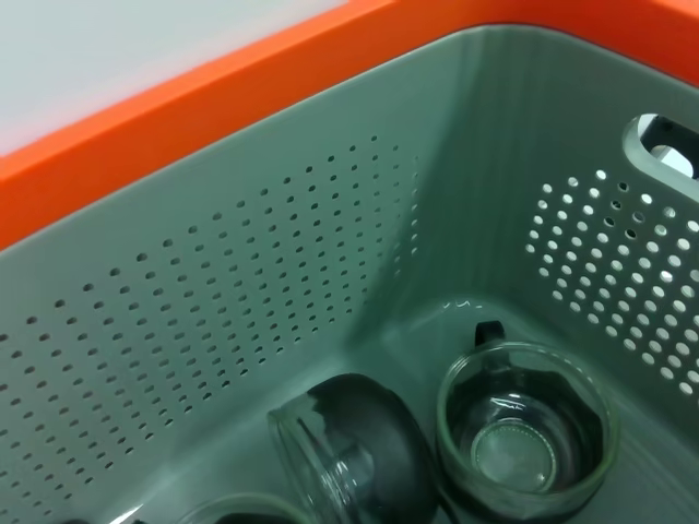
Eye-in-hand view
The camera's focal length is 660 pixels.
| pixel x=182, y=158 vs pixel x=409, y=477 nearer | Pixel x=182, y=158. |
| 3D dist pixel x=649, y=402 to pixel x=580, y=466 | 5 cm. |
| Euclidean pixel x=679, y=189–pixel x=267, y=407 | 21 cm. |
| distance to pixel x=580, y=466 minus distance to pixel x=679, y=189 | 5 cm. |
| less depth (pixel x=398, y=460 vs pixel x=267, y=407) | Pixel x=398, y=460. |
